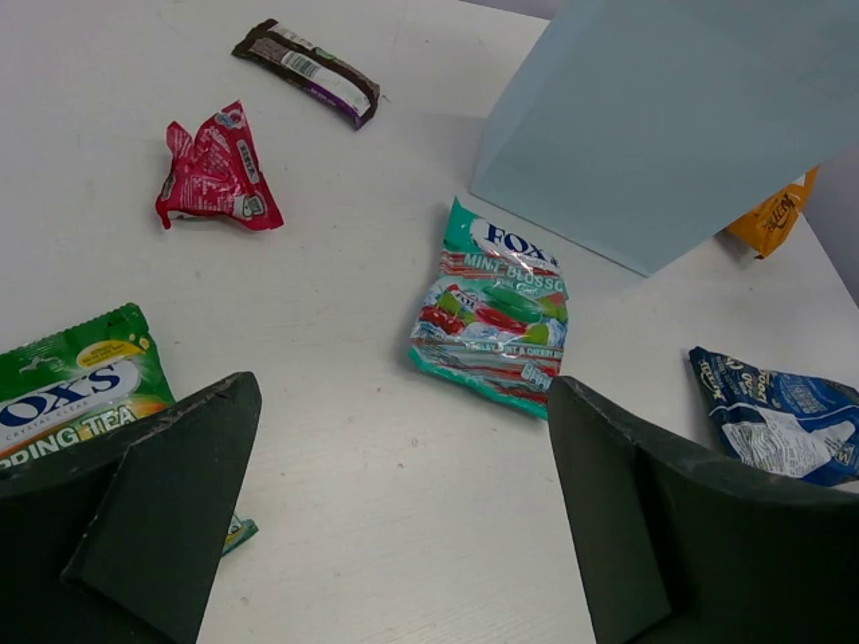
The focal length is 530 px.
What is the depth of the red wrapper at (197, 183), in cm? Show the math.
Actual size ≈ 7.0 cm
Opposite edges: (159, 197), (258, 163)
Apparent size = √((258 − 159)² + (197 − 163)²) = 105 px
Depth = focal length × actual size / apparent size = 530 × 7.0 / 105 = 35.3 cm
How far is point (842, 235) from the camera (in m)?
0.714
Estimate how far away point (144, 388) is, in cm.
30.0
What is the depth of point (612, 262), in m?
0.528
